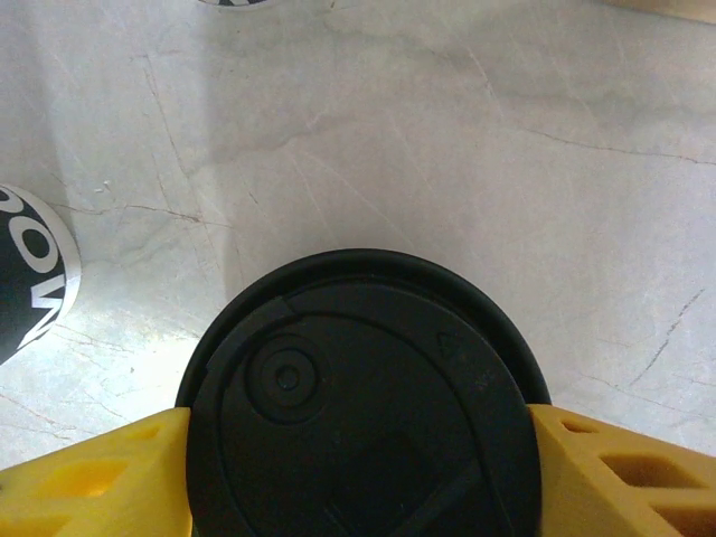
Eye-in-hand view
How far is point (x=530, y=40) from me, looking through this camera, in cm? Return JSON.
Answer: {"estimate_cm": 14.7}
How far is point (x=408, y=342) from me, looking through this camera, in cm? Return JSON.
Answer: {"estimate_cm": 8.7}
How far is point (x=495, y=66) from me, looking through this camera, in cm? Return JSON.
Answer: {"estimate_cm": 14.9}
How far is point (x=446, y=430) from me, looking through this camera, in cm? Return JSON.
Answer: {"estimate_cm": 8.4}
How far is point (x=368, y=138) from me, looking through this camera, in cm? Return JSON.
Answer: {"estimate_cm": 15.6}
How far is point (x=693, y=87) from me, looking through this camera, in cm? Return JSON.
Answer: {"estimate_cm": 14.9}
